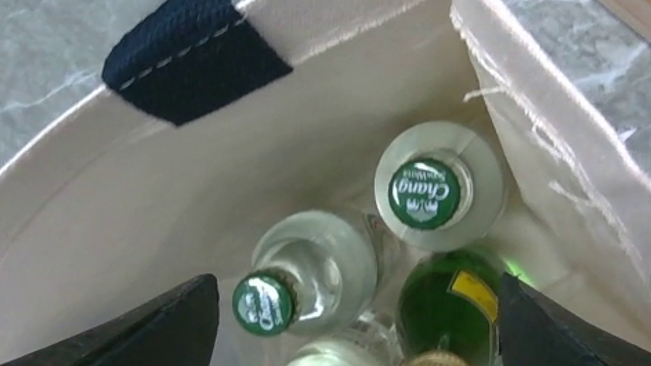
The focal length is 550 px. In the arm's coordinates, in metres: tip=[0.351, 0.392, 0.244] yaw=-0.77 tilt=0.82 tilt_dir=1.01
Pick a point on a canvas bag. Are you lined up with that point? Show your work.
Canvas bag: at (122, 205)
Where the gripper would land if it went straight down: (406, 247)
Gap right in the image ~ -0.087 m
Gap up in the image ~ 0.020 m
Image right, in the arm's axes = (cos(yaw), sin(yaw)) = (cos(-0.77), sin(-0.77)) = (0.718, -0.696)
Image up, in the arm's axes = (-sin(yaw), cos(yaw)) = (0.696, 0.718)
Move = gap right * image right + gap up * image up = -0.087 * (0.718, -0.696) + 0.020 * (0.696, 0.718) = (-0.049, 0.075) m
Goal = tip + move = (0.351, 0.392) + (-0.049, 0.075) = (0.302, 0.467) m
Distance to move = sqrt((-0.049)**2 + 0.075**2) = 0.090 m
Lined up (within 0.02 m)? 0.090 >= 0.02, so no
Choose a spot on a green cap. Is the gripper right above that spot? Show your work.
Green cap: at (423, 188)
Where the gripper would land if it went straight down: (406, 247)
Gap right in the image ~ 0.010 m
Gap up in the image ~ 0.025 m
Image right, in the arm's axes = (cos(yaw), sin(yaw)) = (cos(-0.77), sin(-0.77)) = (0.718, -0.696)
Image up, in the arm's axes = (-sin(yaw), cos(yaw)) = (0.696, 0.718)
Move = gap right * image right + gap up * image up = 0.010 * (0.718, -0.696) + 0.025 * (0.696, 0.718) = (0.025, 0.011) m
Goal = tip + move = (0.351, 0.392) + (0.025, 0.011) = (0.376, 0.403) m
Distance to move = sqrt(0.025**2 + 0.011**2) = 0.027 m
Lined up (within 0.02 m)? 0.027 >= 0.02, so no
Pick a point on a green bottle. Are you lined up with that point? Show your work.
Green bottle: at (448, 304)
Where the gripper would land if it went straight down: (406, 247)
Gap right in the image ~ 0.016 m
Gap up in the image ~ -0.029 m
Image right, in the arm's axes = (cos(yaw), sin(yaw)) = (cos(-0.77), sin(-0.77)) = (0.718, -0.696)
Image up, in the arm's axes = (-sin(yaw), cos(yaw)) = (0.696, 0.718)
Move = gap right * image right + gap up * image up = 0.016 * (0.718, -0.696) + (-0.029) * (0.696, 0.718) = (-0.009, -0.032) m
Goal = tip + move = (0.351, 0.392) + (-0.009, -0.032) = (0.342, 0.360) m
Distance to move = sqrt((-0.009)**2 + (-0.032)**2) = 0.033 m
Lined up (within 0.02 m)? 0.033 >= 0.02, so no
